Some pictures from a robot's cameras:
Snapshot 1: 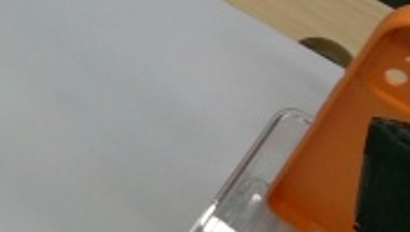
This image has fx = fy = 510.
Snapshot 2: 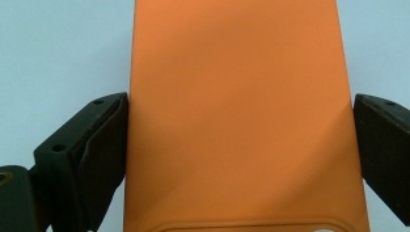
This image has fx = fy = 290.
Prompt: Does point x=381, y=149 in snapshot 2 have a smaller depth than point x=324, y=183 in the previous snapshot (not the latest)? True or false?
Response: True

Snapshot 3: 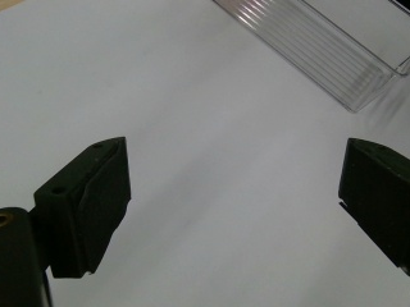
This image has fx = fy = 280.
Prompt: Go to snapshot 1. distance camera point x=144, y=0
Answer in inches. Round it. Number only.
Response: 14

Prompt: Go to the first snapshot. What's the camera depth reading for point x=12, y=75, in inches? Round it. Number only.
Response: 13

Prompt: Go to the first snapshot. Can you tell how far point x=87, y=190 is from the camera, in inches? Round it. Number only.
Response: 11

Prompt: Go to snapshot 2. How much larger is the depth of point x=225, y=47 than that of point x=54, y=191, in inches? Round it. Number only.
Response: 1

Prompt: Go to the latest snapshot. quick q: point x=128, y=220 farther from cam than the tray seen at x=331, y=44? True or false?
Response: False

